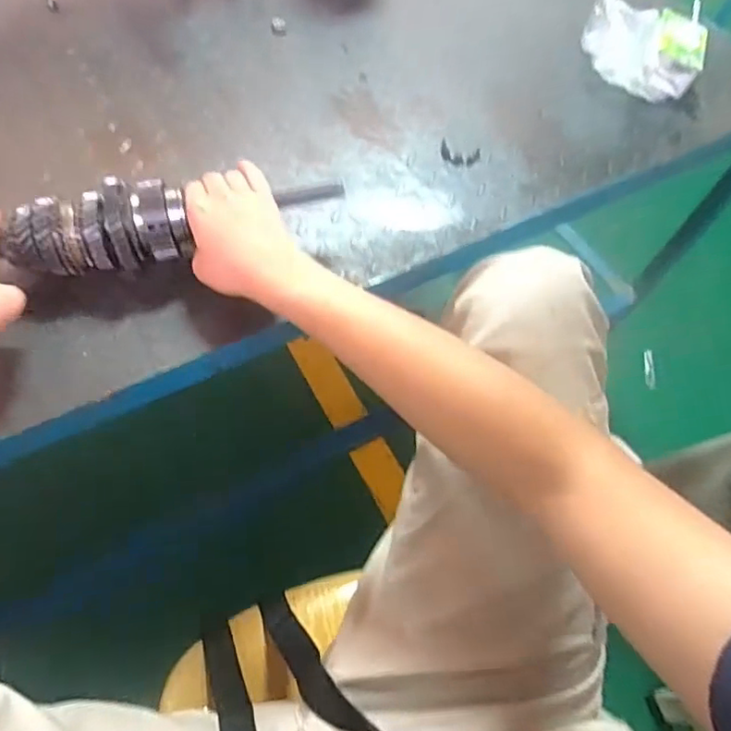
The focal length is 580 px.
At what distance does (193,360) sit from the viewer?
0.489 m

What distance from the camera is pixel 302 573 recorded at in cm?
83.3

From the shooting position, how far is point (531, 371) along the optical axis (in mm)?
457

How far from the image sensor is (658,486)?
0.346 metres

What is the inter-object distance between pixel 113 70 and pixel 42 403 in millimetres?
438

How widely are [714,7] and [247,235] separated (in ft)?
6.872

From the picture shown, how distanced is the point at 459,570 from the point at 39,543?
613 mm

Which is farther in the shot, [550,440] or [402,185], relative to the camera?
[402,185]

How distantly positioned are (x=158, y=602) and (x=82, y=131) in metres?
0.608

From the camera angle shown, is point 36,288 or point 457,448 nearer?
point 457,448

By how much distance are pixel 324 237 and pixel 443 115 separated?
23.7 cm

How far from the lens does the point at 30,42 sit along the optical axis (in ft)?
2.206

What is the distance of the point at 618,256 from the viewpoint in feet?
3.581

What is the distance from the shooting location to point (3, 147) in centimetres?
58.9

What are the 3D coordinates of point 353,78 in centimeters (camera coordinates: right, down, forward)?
(-1.6, -35.5, 70.0)

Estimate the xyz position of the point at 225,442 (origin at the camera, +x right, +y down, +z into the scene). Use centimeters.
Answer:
(-20.7, 11.2, 83.8)

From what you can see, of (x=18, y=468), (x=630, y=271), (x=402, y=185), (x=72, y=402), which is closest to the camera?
(x=72, y=402)

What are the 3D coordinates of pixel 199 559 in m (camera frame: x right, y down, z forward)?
(-0.235, 0.273, 0.807)

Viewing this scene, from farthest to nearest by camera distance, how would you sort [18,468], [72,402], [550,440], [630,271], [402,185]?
[630,271]
[18,468]
[402,185]
[72,402]
[550,440]

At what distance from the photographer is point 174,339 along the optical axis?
1.611 feet

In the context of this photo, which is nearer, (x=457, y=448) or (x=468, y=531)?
(x=457, y=448)

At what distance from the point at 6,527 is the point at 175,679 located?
1.204ft

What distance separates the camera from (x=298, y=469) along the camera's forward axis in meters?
0.862
